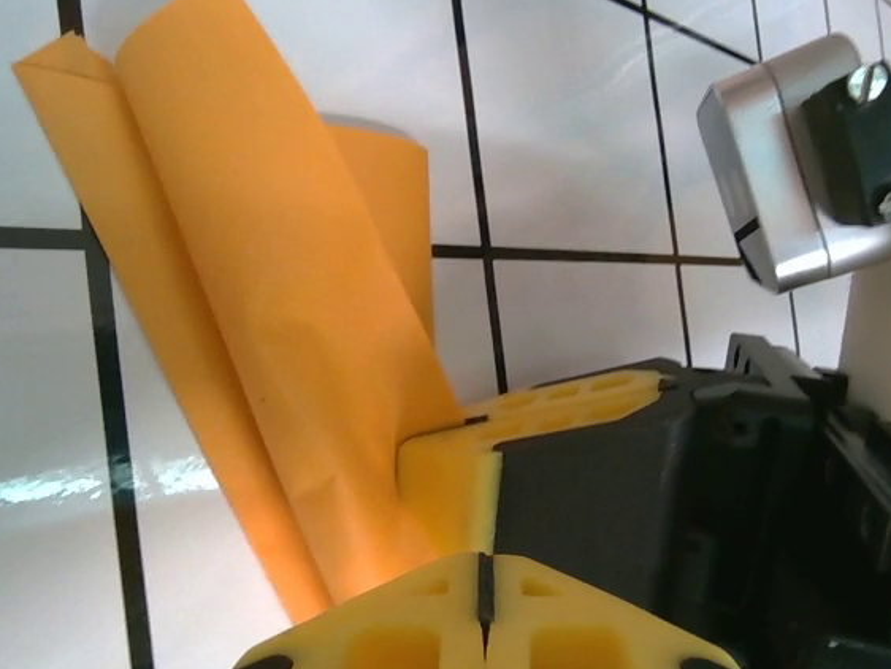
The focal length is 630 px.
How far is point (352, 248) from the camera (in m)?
0.139
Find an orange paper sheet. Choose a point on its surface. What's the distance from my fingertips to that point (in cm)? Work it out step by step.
Where the fingertips would meet: at (486, 587), depth ≈ 9.4 cm
Orange paper sheet: at (267, 268), depth ≈ 12.8 cm
Ahead = object depth − fingertip depth = 12.8 − 9.4 = 3.4 cm
Right of the fingertips ≈ -4.4 cm
Down from the fingertips ≈ -5.3 cm
Total distance = √(ahead² + right² + down²) = √(3.4² + (-4.4)² + (-5.3)²) = 7.7 cm
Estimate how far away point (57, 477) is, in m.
0.112
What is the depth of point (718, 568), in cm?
11.6
